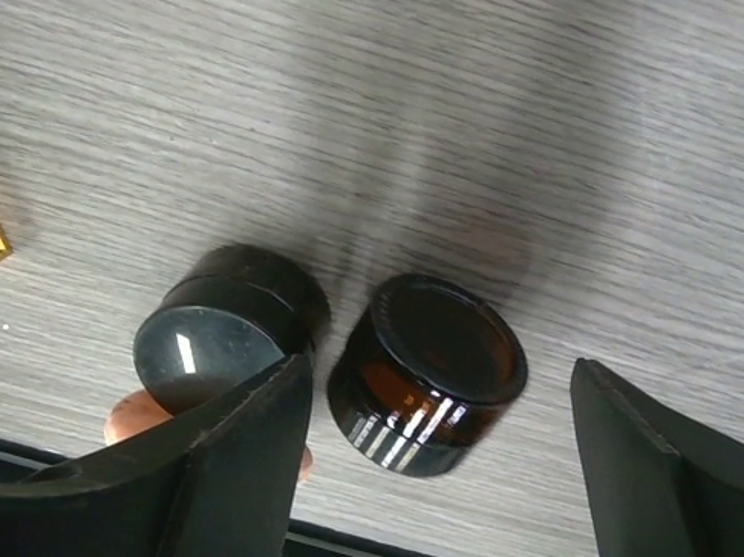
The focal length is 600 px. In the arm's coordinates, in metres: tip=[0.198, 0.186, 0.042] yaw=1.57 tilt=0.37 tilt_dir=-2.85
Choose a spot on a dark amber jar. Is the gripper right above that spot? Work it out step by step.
Dark amber jar: pixel (427, 369)
Going straight down, the gripper lands at: (438, 371)
Offset right in the picture ≈ -0.001 m
Offset up in the picture ≈ 0.007 m
Picture right, in the arm's axes = (cos(yaw), sin(yaw)) = (cos(1.57), sin(1.57)) = (0.001, 1.000)
Picture up, in the arm's axes = (-sin(yaw), cos(yaw)) = (-1.000, 0.001)
Move = offset right * picture right + offset up * picture up = -0.001 * (0.001, 1.000) + 0.007 * (-1.000, 0.001) = (-0.007, -0.001) m
New position = tip + move = (0.198, 0.186) + (-0.007, -0.001) = (0.191, 0.185) m
Distance to move = sqrt((-0.007)^2 + (-0.001)^2) = 0.007 m
Lined up (within 0.02 m)? 0.007 < 0.02, so yes
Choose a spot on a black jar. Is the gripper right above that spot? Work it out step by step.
Black jar: pixel (233, 334)
Going straight down, the gripper lands at: (438, 371)
Offset right in the picture ≈ -0.050 m
Offset up in the picture ≈ 0.009 m
Picture right, in the arm's axes = (cos(yaw), sin(yaw)) = (cos(1.57), sin(1.57)) = (0.001, 1.000)
Picture up, in the arm's axes = (-sin(yaw), cos(yaw)) = (-1.000, 0.001)
Move = offset right * picture right + offset up * picture up = -0.050 * (0.001, 1.000) + 0.009 * (-1.000, 0.001) = (-0.009, -0.050) m
New position = tip + move = (0.198, 0.186) + (-0.009, -0.050) = (0.189, 0.136) m
Distance to move = sqrt((-0.009)^2 + (-0.050)^2) = 0.051 m
Lined up (within 0.02 m)? 0.051 >= 0.02, so no
